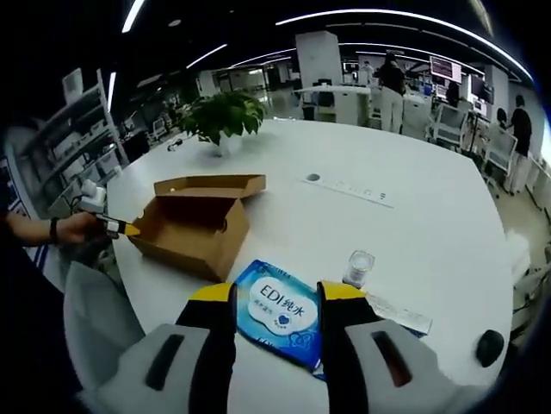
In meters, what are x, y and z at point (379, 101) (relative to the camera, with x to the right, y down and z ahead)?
(1.547, -1.544, 2.102)

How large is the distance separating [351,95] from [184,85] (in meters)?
5.46

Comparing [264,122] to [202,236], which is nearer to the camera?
[202,236]

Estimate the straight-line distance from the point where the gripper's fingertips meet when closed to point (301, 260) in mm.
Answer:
214

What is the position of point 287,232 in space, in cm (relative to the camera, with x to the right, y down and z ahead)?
(2.4, 6.3, 39.3)

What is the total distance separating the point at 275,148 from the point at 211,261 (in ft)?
1.95

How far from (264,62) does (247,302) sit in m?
6.52

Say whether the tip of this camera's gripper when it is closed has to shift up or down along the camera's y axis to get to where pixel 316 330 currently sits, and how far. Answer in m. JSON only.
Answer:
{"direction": "down", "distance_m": 0.120}

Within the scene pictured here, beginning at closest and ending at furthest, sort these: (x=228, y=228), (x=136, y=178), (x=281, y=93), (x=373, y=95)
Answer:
1. (x=228, y=228)
2. (x=136, y=178)
3. (x=373, y=95)
4. (x=281, y=93)

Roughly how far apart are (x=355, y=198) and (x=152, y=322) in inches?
21.92

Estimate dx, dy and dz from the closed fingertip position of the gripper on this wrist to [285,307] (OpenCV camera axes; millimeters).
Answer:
(1, 97, 107)

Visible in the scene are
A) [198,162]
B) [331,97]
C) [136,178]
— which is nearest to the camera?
[198,162]

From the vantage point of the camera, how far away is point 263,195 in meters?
0.51

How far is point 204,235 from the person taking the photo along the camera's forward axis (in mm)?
422

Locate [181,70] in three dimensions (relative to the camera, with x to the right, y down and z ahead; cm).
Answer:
(-327.0, -456.0, 430.9)

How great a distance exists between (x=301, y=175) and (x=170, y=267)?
0.46 meters

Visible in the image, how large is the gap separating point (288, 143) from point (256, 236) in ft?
1.71

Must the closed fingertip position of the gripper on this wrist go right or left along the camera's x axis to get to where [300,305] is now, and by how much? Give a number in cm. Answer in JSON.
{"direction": "right", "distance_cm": 2.4}

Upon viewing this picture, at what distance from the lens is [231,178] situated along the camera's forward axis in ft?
1.76

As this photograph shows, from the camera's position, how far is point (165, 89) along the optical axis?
4.35 metres

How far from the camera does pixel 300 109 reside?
405.3 cm

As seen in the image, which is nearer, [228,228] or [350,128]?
[228,228]

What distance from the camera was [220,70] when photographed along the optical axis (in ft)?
16.33

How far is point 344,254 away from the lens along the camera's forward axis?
32.4 cm

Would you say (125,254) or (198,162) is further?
(198,162)

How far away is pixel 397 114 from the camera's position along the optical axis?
1.89 m

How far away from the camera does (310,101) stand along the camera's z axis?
13.113 ft
